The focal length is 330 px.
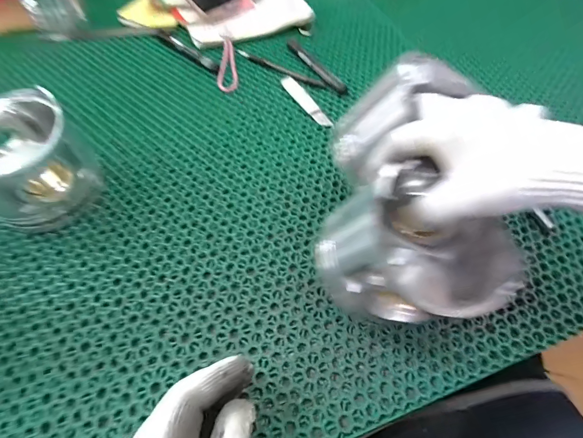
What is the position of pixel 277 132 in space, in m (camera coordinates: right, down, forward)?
(-0.019, -0.114, 0.432)

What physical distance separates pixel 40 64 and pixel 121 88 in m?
0.141

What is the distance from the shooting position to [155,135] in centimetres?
42.1

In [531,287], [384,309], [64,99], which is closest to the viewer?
[384,309]

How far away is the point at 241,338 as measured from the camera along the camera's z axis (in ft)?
0.957

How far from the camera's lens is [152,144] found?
415 millimetres

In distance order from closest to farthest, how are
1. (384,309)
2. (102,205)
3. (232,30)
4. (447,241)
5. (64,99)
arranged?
(384,309)
(447,241)
(102,205)
(64,99)
(232,30)

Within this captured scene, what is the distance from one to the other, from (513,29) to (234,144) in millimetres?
825

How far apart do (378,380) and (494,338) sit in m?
0.114

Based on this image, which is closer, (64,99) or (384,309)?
(384,309)

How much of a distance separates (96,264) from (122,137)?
0.177 m

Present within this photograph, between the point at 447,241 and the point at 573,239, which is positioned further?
the point at 573,239

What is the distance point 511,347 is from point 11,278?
470 millimetres

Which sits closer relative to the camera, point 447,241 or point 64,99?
point 447,241

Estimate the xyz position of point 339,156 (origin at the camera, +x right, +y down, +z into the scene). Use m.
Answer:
(0.045, -0.059, 0.310)

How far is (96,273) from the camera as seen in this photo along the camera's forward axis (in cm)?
32.1

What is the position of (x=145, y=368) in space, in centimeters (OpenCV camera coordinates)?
(-12.3, 12.7, 27.8)

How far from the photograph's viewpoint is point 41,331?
0.292 meters

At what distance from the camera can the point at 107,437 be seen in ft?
0.828

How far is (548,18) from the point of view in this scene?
29.32 inches

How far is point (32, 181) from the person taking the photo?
1.035 ft

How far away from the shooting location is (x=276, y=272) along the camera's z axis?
0.326 m

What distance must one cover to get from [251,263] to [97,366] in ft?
0.509
